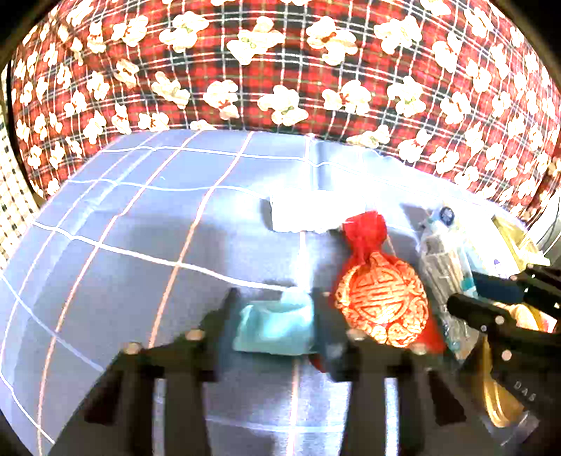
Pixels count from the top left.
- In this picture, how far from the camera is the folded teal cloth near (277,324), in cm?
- Looks like 10.4 centimeters.
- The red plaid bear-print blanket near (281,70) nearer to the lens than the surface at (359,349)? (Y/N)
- N
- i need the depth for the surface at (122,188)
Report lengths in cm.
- Around 20.3 centimeters.
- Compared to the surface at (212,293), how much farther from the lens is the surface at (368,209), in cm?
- That's about 8.3 centimeters.
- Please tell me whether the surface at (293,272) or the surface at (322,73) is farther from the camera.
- The surface at (322,73), it's more distant.
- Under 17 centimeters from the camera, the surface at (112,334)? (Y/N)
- Y
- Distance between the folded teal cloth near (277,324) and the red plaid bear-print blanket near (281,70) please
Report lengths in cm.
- I get 31.0 centimeters.
